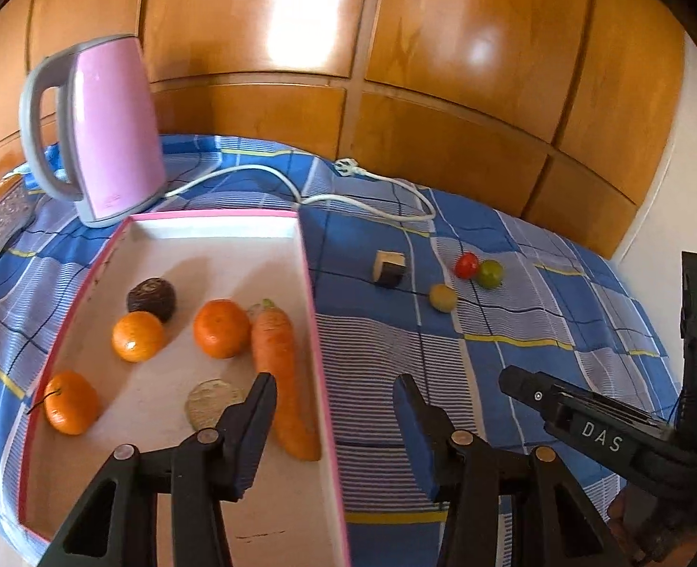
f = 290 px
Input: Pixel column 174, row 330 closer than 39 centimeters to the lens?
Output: Yes.
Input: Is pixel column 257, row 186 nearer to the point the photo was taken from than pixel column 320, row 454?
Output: No.
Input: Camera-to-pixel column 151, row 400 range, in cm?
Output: 14.6
